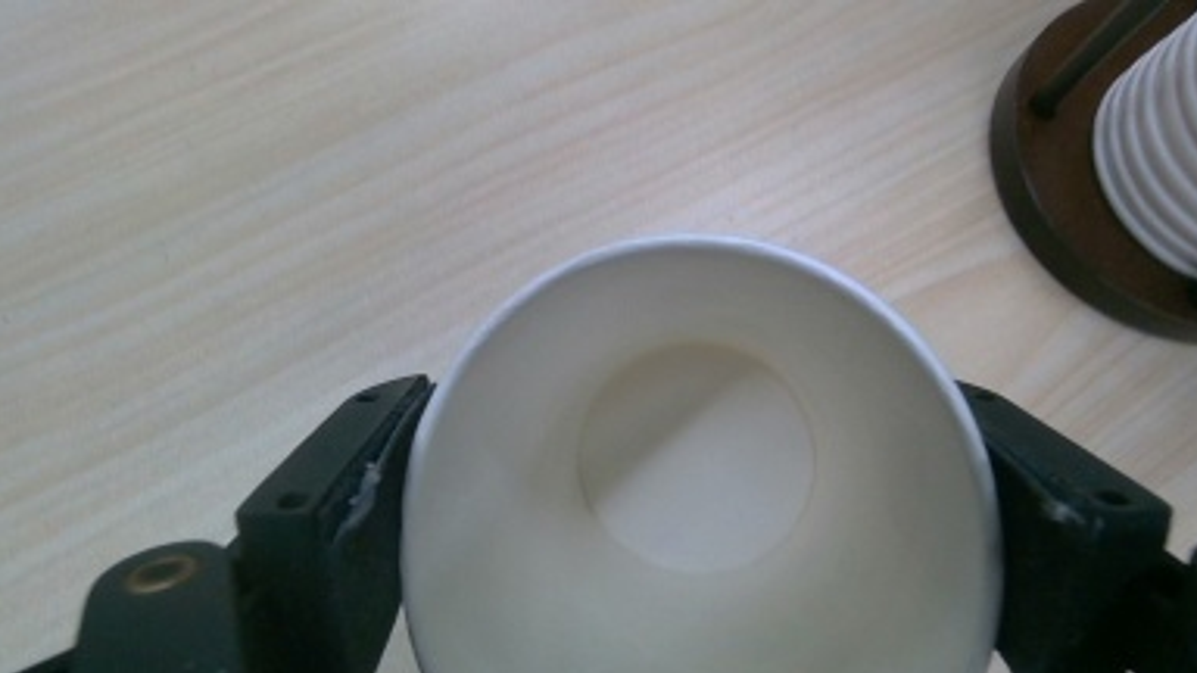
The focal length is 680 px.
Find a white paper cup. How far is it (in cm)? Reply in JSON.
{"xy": [802, 459], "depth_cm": 12.5}
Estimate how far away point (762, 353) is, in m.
0.12
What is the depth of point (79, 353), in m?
0.17
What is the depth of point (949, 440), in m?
0.08
